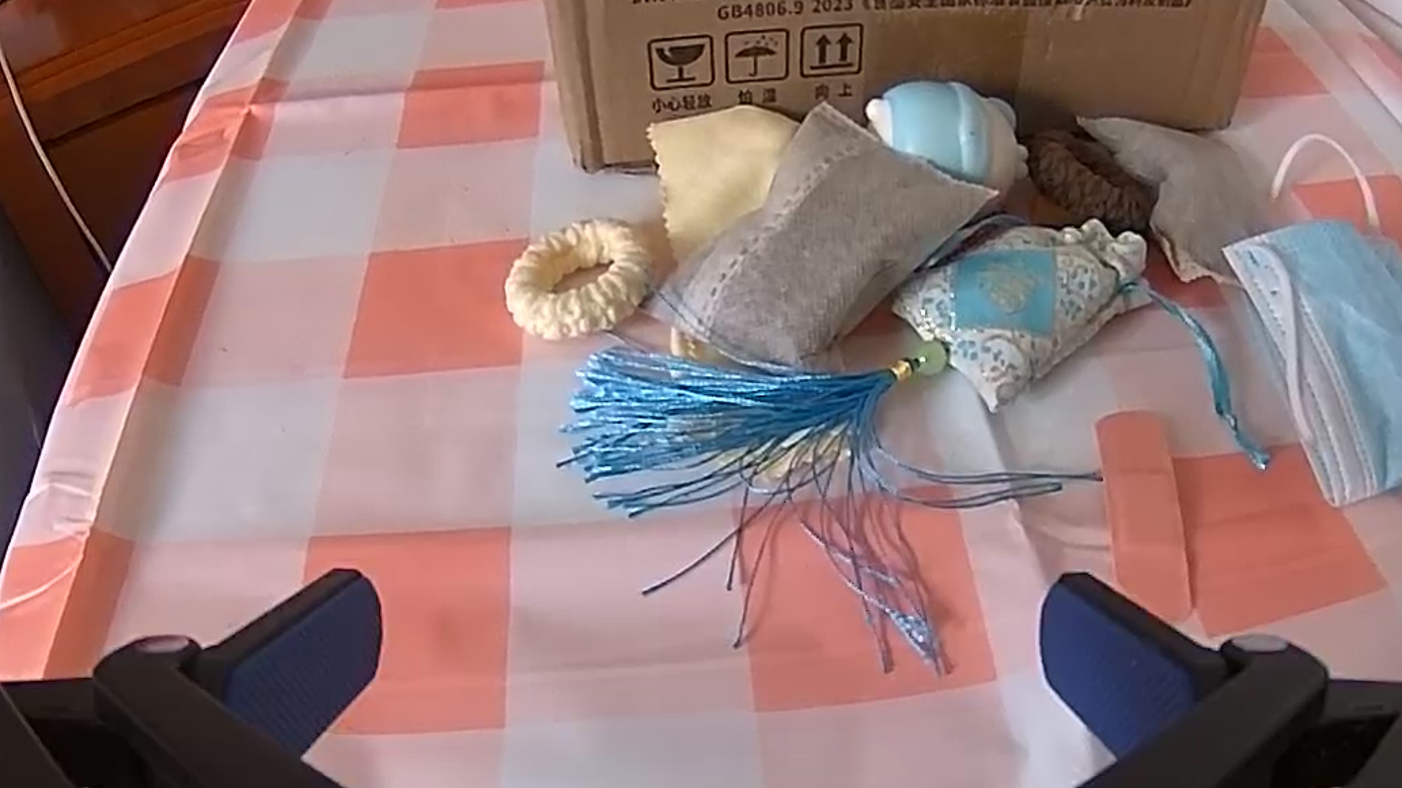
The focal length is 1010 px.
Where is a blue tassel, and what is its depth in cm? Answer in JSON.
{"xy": [773, 436], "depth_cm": 26.2}
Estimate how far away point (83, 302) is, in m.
0.671
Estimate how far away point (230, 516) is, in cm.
25.4
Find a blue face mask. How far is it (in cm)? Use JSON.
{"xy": [1385, 400], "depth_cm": 23.5}
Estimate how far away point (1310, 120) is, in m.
0.359
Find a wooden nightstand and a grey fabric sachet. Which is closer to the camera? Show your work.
Wooden nightstand: pixel (116, 38), depth ≈ 57.7 cm
Grey fabric sachet: pixel (848, 216), depth ≈ 27.5 cm
Comparison: 27.5 < 57.7
Closer: grey fabric sachet
